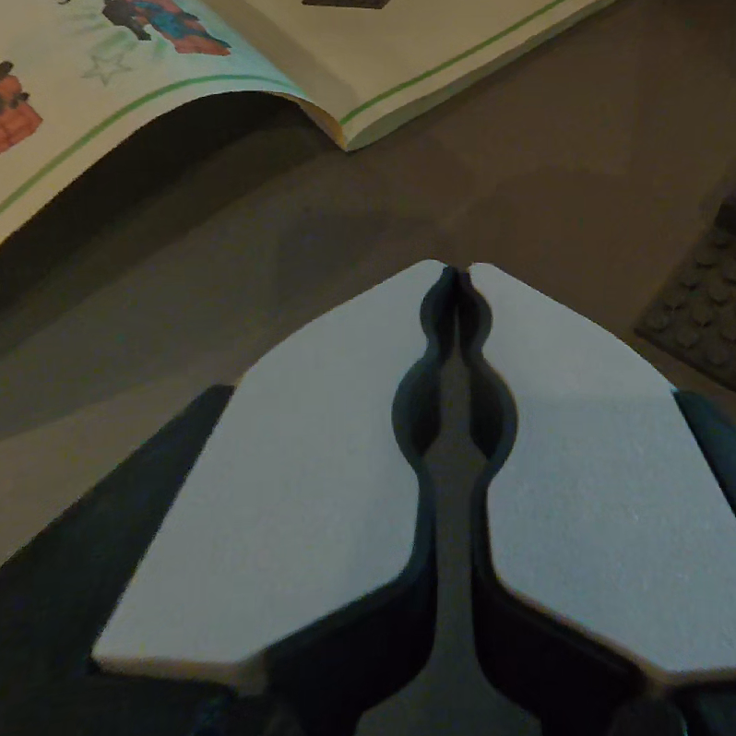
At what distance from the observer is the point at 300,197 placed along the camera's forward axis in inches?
8.58

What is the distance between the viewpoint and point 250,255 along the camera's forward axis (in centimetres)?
21.1

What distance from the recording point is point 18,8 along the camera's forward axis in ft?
0.664

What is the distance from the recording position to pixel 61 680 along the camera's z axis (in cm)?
6.7

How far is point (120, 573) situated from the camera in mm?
76
